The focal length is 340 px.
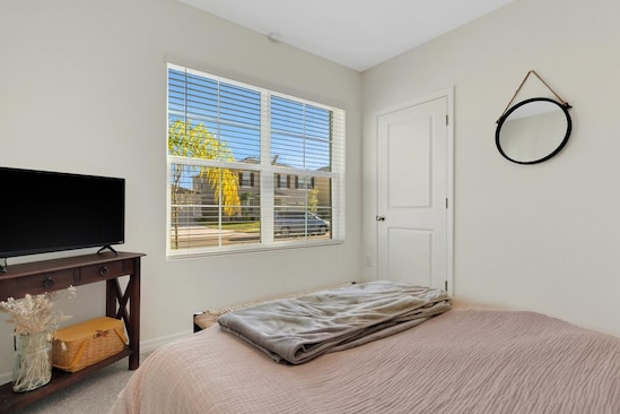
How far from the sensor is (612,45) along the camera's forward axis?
2.03m

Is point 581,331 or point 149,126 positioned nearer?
point 581,331

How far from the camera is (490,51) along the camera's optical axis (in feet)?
8.72

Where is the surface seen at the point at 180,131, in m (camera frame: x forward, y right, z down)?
(2.70, -1.01, -0.59)

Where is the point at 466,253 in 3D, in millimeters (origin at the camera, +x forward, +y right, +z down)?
(2831, 1354, 402)

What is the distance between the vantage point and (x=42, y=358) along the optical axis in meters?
1.81

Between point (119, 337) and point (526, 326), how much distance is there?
226 centimetres

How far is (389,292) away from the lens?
1754mm

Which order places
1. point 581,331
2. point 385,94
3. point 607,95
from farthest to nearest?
1. point 385,94
2. point 607,95
3. point 581,331

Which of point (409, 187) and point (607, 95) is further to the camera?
point (409, 187)

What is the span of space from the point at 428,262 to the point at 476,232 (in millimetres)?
565

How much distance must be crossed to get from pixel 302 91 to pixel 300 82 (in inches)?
3.5

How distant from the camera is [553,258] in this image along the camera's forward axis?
231cm

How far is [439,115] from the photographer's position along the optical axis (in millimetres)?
3027

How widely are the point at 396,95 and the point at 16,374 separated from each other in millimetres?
3505

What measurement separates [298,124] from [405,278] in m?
1.90

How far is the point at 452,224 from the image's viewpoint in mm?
2921

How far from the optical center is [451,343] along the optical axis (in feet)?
4.11

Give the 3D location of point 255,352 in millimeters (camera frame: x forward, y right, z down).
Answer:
(1199, -186, 507)

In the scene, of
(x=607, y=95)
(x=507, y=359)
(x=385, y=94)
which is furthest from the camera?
(x=385, y=94)

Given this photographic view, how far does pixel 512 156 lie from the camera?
2513 millimetres

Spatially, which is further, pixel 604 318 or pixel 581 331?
pixel 604 318

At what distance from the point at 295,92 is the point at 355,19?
0.86m
